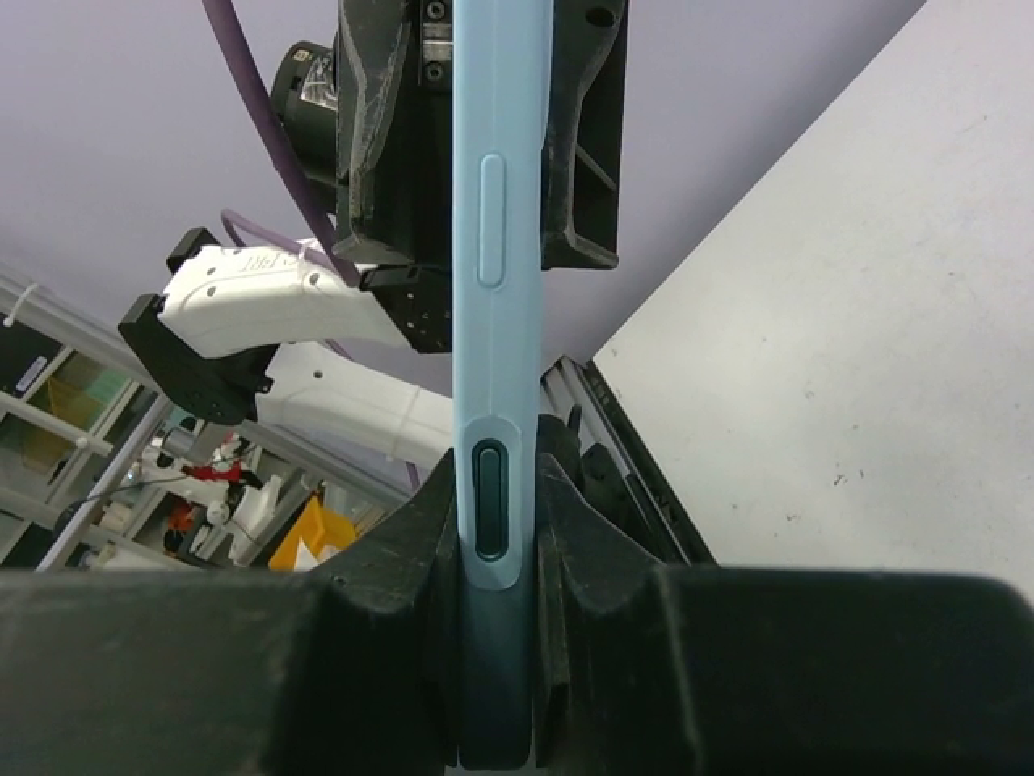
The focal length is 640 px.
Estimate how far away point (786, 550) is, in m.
0.45
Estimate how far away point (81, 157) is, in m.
0.63
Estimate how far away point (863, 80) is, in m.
0.67
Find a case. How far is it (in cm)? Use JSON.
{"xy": [485, 243], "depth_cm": 8.3}
